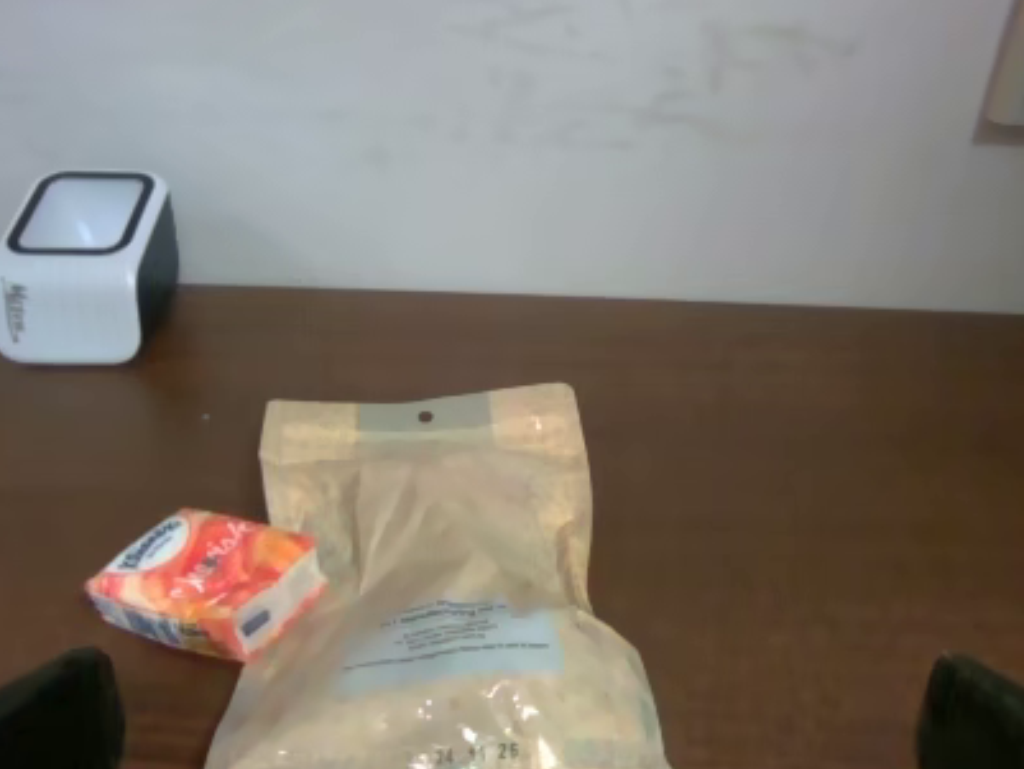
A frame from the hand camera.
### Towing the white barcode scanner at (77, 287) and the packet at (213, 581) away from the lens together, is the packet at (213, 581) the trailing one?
yes

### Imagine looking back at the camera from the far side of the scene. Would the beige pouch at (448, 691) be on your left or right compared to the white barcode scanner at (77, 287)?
left

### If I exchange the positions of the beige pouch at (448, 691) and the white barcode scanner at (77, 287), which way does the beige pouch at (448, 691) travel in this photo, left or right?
left

